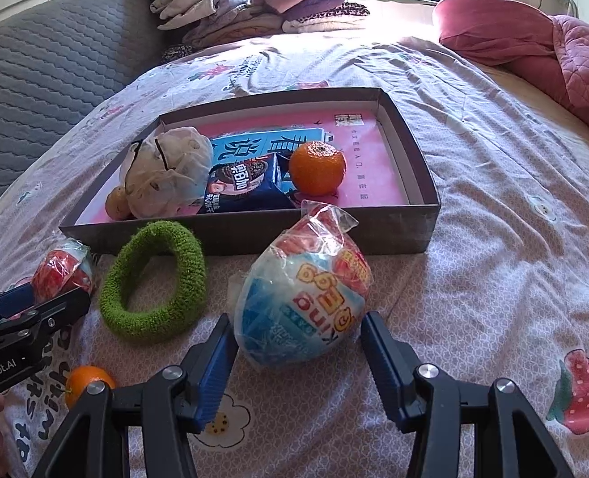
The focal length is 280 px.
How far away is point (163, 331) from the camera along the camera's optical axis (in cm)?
12.6

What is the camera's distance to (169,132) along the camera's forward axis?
20.1 centimetres

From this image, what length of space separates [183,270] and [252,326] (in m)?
0.059

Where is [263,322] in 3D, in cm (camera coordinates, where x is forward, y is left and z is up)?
(9.6, 1.1, -3.0)

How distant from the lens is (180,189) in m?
0.201

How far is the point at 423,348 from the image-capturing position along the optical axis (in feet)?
0.380

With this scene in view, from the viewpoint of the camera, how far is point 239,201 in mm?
165

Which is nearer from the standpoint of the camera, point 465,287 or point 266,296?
point 266,296

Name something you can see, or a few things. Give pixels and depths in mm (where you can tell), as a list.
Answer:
- blue-and-white wrapped egg [305,302]: 96 mm
- pink quilt [574,56]
- green fuzzy ring [153,284]
- small orange [86,378]
- grey shallow box [238,230]: 158 mm

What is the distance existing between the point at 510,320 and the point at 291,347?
12.0 centimetres

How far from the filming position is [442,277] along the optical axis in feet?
0.456

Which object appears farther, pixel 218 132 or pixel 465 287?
pixel 218 132

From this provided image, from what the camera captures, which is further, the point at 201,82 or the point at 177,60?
the point at 177,60

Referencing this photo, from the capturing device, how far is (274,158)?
193 millimetres

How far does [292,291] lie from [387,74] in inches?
18.26

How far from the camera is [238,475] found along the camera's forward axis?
89mm

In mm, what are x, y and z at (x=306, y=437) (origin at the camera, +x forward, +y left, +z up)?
(99, -5, -88)

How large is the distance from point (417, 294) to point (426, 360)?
0.038 m
